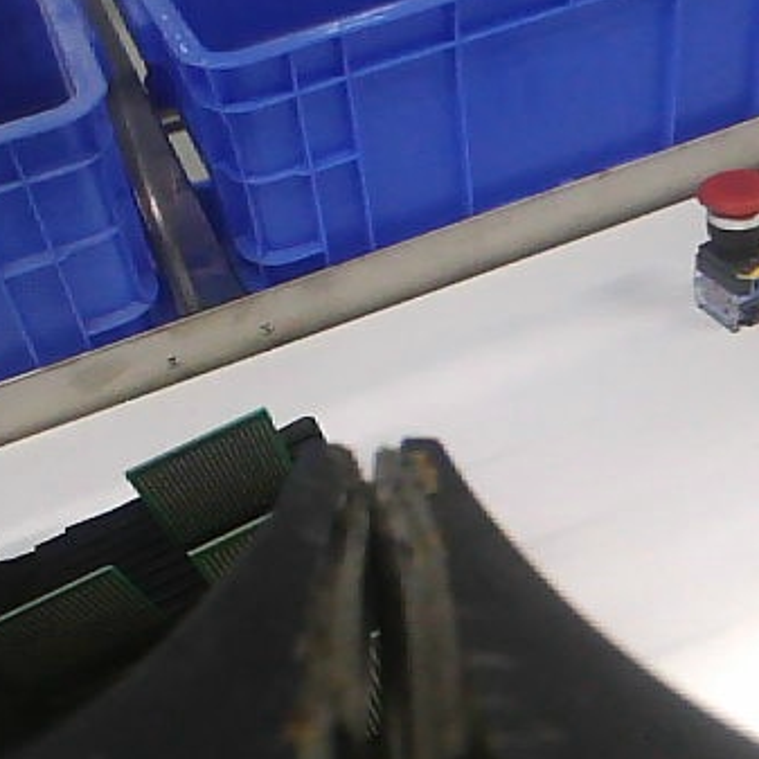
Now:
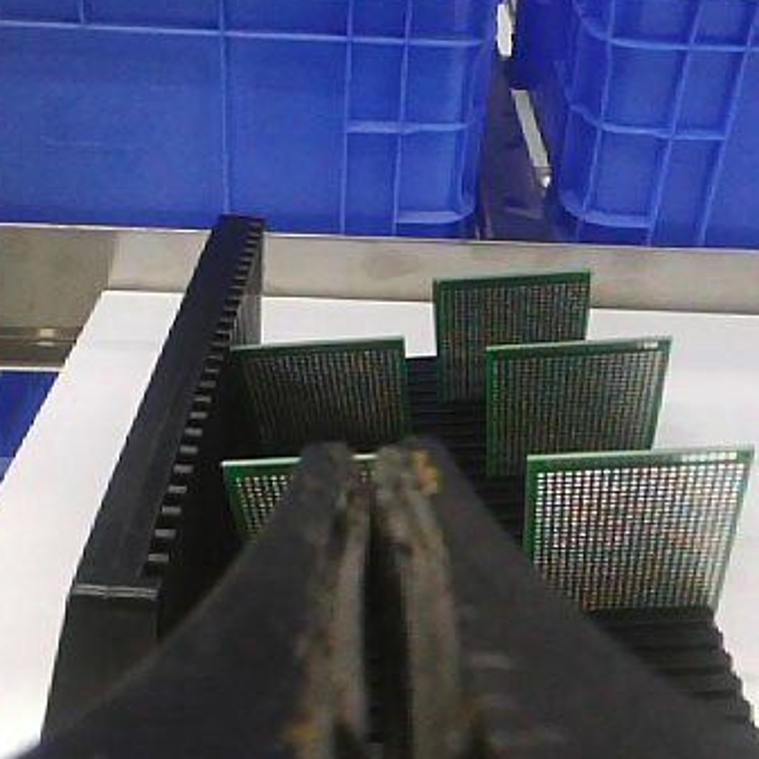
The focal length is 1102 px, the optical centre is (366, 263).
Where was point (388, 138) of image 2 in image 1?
[46, 270]
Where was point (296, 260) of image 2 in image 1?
[3, 406]
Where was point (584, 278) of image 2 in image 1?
[262, 415]
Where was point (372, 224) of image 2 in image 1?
[66, 340]
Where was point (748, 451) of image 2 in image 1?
hidden
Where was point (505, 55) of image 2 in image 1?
[142, 73]
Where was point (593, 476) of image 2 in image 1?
hidden
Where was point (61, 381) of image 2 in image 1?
out of view
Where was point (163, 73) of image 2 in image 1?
out of view
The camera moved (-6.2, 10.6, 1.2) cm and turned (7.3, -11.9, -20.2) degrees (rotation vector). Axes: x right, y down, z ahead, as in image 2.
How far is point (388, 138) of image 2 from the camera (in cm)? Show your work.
Same point in image 1: (46, 270)
Lens distortion: small
With the camera's turn undone = (46, 270) rotated by (-7.3, 11.9, 20.2) degrees = (271, 338)
Disparity in y = 338 − 138 = 200 px
Pixels from centre = 338 − 263 = 75 px
Depth = (focal length × move down − pixels from centre × move ahead) ÷ disparity = (1102 × 10.6 − 75 × 1.2) ÷ 200 = (11681.2 − 90) ÷ 200 = 11591.2 ÷ 200 = 58.0 cm
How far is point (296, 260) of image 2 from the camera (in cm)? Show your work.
Same point in image 1: (3, 406)
Lens distortion: small
With the camera's turn undone = (3, 406) rotated by (-7.3, 11.9, 20.2) degrees = (186, 447)
Disparity in y = 447 − 260 = 187 px
Pixels from centre = 447 − 263 = 184 px
Depth = (focal length × move down − pixels from centre × move ahead) ÷ disparity = (1102 × 10.6 − 184 × 1.2) ÷ 187 = (11681.2 − 220.8) ÷ 187 = 11460.4 ÷ 187 = 61.3 cm
